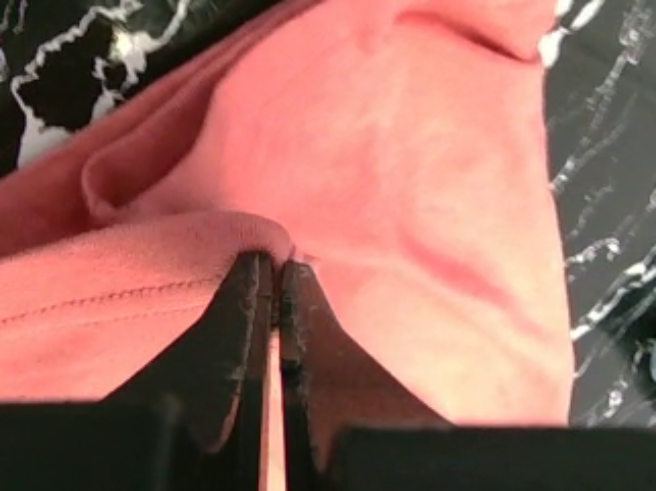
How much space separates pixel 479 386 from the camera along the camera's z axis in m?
0.362

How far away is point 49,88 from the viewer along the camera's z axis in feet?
0.541

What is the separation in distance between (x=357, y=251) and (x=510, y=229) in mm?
70

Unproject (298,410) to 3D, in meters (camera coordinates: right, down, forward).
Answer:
(-0.003, 0.016, 0.081)

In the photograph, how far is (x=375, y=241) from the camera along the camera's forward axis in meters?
0.248

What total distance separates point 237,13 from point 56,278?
2.86 inches

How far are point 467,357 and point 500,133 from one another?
0.122m

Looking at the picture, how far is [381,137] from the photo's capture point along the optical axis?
22.9 cm

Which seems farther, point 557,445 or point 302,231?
point 302,231

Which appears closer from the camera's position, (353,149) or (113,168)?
(113,168)

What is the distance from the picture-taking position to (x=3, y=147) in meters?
0.167

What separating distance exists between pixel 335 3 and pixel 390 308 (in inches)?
4.98

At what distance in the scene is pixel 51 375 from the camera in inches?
7.21

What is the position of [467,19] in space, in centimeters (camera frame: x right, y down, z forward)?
(3.7, -6.0, 20.8)

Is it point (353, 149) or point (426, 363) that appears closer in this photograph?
point (353, 149)

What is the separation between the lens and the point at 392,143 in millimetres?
232

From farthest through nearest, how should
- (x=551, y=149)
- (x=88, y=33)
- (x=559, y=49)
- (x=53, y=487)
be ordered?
(x=551, y=149)
(x=559, y=49)
(x=88, y=33)
(x=53, y=487)

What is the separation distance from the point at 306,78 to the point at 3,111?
7.4 cm

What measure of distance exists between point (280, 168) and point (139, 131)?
46 millimetres

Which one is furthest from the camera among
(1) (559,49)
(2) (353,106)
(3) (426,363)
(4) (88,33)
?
(3) (426,363)

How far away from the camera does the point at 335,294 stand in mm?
255

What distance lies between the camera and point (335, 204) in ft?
0.757

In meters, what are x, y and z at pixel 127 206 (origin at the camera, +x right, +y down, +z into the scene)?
(-0.045, -0.009, 0.174)
